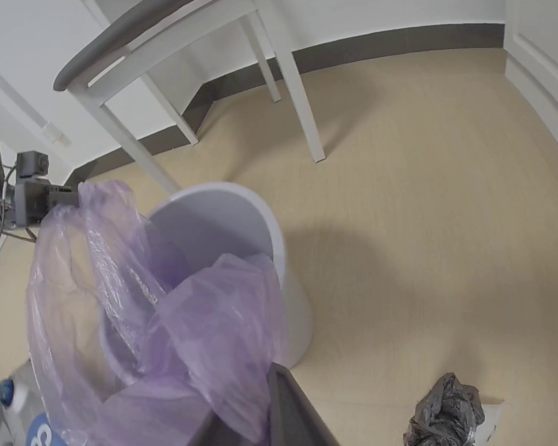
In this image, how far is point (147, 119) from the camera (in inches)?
30.92

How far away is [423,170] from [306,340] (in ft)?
1.31

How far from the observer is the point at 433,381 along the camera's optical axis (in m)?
0.28

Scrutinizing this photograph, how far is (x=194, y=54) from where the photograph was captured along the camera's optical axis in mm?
829

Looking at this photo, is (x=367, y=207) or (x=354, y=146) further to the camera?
(x=354, y=146)

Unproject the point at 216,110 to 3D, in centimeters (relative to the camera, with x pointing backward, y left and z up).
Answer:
(-94.5, 24.5, 45.6)

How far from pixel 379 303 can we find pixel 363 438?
202mm

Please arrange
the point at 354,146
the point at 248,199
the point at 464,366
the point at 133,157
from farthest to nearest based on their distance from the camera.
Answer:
the point at 354,146, the point at 133,157, the point at 464,366, the point at 248,199

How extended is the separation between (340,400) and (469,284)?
0.27 m

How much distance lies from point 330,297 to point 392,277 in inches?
4.19

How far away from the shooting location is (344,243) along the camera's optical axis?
44.8 centimetres

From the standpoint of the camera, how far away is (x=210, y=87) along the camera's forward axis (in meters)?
0.95

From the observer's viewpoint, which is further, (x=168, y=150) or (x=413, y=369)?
(x=168, y=150)

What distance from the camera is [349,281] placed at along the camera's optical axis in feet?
1.33

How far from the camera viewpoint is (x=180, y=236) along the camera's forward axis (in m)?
0.33

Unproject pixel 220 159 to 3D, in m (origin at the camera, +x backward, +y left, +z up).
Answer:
(-0.735, 0.175, 0.193)

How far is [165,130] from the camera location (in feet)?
2.68

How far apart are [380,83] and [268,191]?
49.4 cm

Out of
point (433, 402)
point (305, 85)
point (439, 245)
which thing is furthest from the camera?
point (305, 85)

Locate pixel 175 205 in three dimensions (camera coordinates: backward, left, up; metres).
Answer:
(-0.297, 0.129, 0.023)

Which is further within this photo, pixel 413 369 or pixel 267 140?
pixel 267 140

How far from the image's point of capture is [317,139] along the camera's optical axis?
0.54 meters

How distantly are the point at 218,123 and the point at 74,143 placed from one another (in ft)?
2.35
